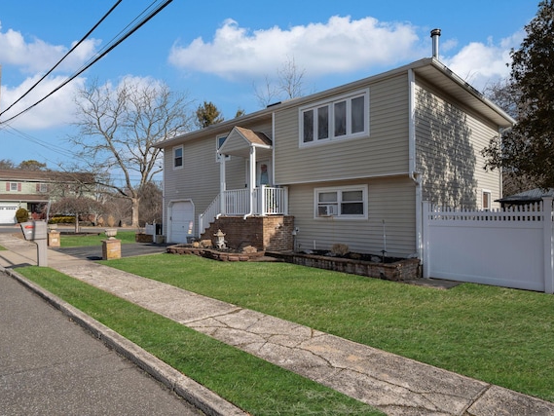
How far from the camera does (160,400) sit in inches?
136

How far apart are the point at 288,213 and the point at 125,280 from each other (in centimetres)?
617

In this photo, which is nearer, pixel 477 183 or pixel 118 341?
pixel 118 341

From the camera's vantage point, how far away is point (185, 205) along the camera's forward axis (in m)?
18.6

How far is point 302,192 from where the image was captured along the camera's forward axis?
13231 mm

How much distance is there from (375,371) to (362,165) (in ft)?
25.5

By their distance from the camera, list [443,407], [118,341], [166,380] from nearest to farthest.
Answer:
1. [443,407]
2. [166,380]
3. [118,341]

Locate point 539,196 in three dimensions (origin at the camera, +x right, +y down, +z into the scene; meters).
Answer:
(8.01, -0.36, 11.91)

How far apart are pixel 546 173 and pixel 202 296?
7257mm

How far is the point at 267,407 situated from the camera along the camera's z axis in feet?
10.3

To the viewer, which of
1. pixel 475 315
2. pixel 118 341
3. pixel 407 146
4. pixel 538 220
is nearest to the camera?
pixel 118 341

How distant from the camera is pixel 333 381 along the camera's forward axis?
3.65m

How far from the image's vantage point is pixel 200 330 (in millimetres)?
5246

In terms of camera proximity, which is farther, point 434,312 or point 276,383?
point 434,312

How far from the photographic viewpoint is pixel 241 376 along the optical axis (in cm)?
372

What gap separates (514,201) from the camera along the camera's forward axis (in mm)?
12432

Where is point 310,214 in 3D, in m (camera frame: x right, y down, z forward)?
(1.10, 0.22, 12.97)

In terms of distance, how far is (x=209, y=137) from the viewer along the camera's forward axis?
17.2 metres

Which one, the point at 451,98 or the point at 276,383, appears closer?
the point at 276,383

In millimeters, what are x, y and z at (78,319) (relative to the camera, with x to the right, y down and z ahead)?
(-2972, 1660, 5879)

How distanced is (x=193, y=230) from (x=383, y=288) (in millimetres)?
11487

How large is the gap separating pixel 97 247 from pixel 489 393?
17.2m

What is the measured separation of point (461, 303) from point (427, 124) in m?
5.65
